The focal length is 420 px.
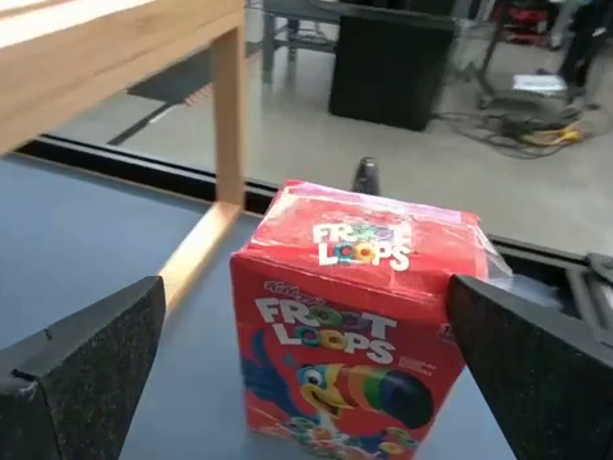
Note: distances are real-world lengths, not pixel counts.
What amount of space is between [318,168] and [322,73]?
140.1 centimetres

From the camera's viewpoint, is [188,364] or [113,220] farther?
[113,220]

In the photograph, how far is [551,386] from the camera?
77 mm

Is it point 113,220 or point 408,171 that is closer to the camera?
point 113,220

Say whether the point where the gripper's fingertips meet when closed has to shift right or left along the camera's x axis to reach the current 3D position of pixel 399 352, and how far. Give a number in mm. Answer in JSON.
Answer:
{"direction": "right", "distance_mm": 24}

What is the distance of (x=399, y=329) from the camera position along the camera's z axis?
118mm

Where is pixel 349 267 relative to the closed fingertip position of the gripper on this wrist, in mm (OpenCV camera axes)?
(10, -7, 9)

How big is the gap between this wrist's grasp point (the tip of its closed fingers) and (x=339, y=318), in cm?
1.8

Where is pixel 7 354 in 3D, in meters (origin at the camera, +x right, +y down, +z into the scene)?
(-0.048, 0.020, 0.063)

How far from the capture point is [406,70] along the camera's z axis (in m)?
2.302

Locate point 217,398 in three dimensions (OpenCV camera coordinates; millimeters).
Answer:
(-45, 84, 206)

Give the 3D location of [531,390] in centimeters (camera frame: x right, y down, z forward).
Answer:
(4.2, 3.0, 8.1)

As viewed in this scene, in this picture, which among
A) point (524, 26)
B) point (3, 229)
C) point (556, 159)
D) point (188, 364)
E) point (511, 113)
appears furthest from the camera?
point (524, 26)

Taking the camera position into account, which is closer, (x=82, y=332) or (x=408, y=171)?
(x=82, y=332)

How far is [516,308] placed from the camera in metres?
0.087

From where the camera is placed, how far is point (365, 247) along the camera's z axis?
124 millimetres

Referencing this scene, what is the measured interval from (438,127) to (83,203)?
252.1cm

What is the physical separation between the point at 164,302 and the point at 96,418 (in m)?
0.039

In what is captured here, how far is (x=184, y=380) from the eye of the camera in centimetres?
21.2

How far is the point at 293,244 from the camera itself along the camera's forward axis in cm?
12.5

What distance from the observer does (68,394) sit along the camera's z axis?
0.063 metres

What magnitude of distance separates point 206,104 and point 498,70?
6.938ft

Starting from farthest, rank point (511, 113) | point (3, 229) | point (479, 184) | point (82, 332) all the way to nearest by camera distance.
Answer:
point (511, 113)
point (479, 184)
point (3, 229)
point (82, 332)

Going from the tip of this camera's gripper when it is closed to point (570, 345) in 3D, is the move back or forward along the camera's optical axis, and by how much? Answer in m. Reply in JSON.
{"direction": "back", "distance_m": 0.038}

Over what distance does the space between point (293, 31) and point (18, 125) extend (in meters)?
3.108

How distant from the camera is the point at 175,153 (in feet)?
6.535

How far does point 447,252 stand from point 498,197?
2.056 metres
